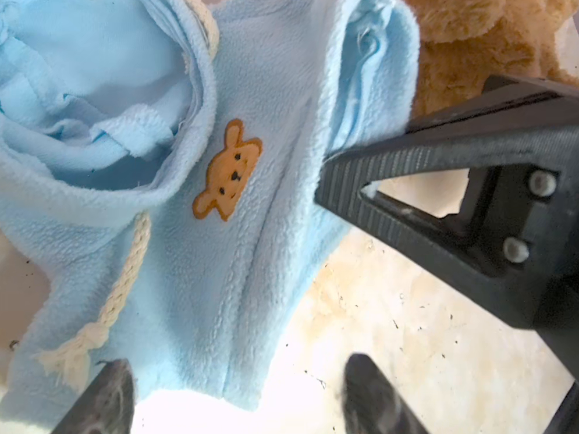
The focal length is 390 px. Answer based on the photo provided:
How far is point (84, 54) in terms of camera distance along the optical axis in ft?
0.483

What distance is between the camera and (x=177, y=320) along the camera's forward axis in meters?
0.135

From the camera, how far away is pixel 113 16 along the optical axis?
0.492 ft

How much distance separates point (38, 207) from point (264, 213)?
2.93 inches

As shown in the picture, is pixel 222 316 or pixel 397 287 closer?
pixel 222 316

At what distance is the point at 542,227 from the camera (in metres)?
0.126

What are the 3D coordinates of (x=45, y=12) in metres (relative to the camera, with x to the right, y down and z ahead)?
(-0.100, -0.078, 0.138)

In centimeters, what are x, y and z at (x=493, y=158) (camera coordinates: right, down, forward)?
(5.7, -1.7, 12.0)

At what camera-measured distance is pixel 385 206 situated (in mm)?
139

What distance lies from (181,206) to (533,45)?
0.229 meters

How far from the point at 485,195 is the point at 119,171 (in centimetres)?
13.1

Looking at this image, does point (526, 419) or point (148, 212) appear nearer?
point (148, 212)

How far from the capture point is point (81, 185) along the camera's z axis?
134 millimetres

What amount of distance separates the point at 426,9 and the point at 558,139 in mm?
125

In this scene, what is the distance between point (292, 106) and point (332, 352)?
0.499 ft

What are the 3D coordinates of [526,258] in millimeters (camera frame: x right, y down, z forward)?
(69, 10, 130)

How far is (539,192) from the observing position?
12.4 cm

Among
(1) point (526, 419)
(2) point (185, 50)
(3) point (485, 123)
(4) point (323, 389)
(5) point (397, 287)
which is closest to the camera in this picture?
(3) point (485, 123)

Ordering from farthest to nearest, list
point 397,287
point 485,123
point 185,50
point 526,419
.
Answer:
1. point 526,419
2. point 397,287
3. point 185,50
4. point 485,123

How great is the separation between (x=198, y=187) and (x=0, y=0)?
9.9 cm

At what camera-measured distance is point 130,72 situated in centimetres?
15.4

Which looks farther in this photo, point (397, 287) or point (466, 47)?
point (397, 287)

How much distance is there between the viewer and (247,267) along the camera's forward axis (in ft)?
0.420
